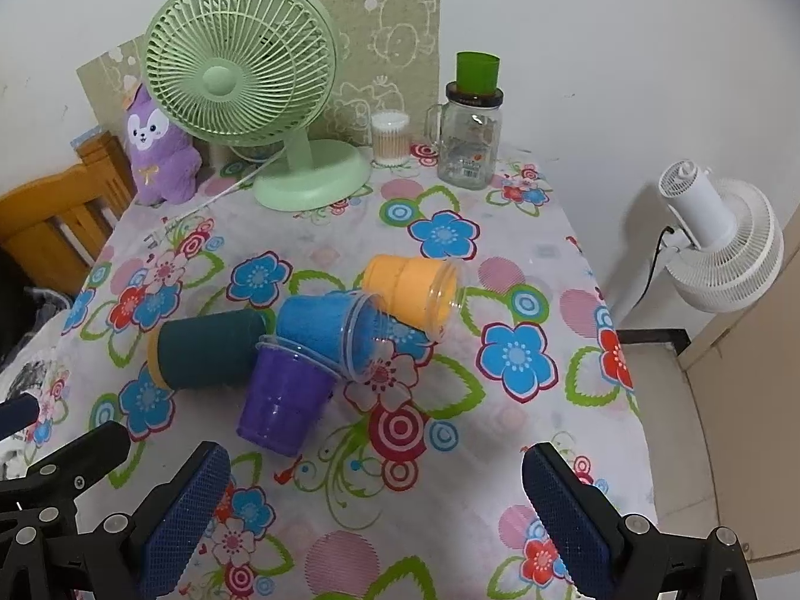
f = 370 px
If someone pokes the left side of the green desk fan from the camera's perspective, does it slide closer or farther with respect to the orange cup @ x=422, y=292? closer
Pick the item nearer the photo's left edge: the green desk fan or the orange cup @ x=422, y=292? the green desk fan
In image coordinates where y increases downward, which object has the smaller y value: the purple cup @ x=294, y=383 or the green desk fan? the green desk fan
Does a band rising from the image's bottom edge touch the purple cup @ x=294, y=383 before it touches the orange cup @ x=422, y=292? yes
